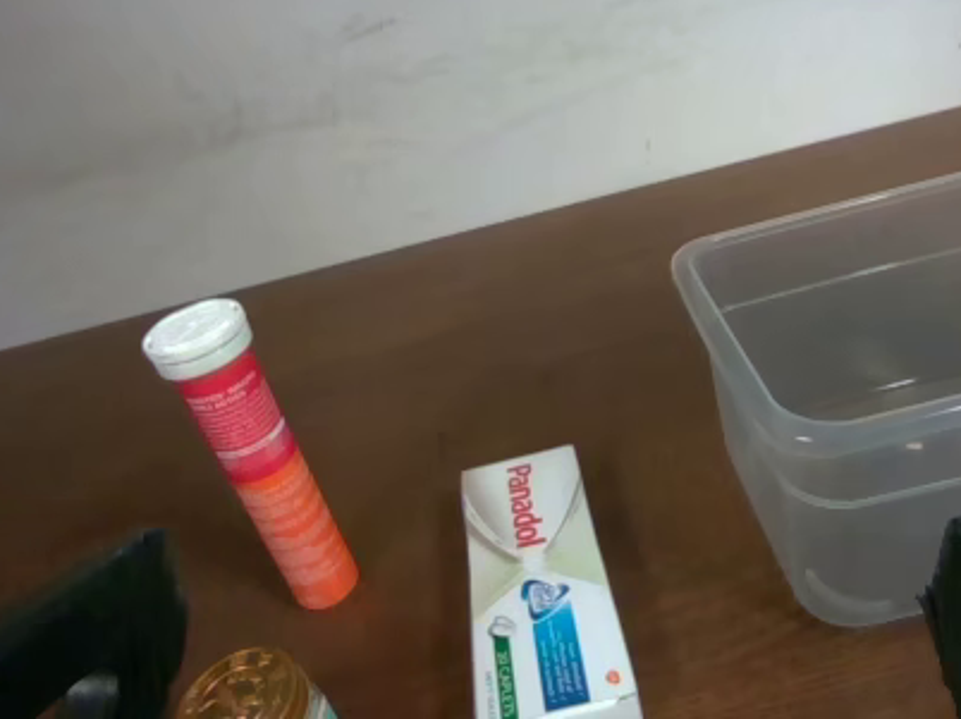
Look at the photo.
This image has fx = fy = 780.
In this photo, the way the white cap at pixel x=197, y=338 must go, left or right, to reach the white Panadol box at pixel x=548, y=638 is right.
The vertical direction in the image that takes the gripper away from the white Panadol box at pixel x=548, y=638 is up.
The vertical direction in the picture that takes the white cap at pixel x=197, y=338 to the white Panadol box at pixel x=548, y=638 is down.
